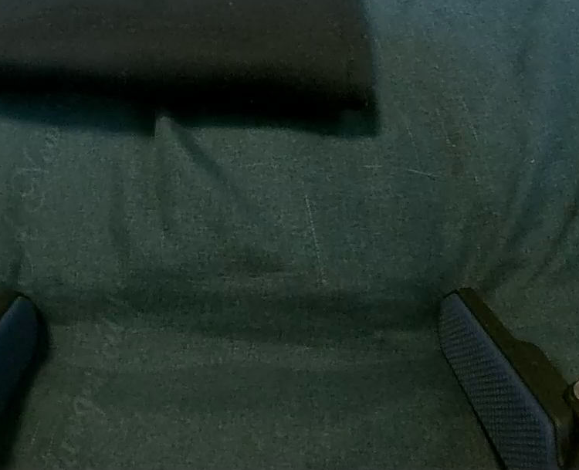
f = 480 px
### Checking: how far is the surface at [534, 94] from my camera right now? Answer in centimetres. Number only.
12.0

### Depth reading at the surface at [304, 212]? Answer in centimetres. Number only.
10.7

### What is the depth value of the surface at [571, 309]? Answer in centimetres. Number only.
9.4

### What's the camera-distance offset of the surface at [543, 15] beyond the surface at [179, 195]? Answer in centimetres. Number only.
2.7

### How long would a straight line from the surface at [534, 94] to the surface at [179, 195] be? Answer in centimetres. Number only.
10.2

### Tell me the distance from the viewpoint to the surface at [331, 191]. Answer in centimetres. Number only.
11.0

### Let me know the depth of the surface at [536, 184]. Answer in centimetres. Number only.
10.8

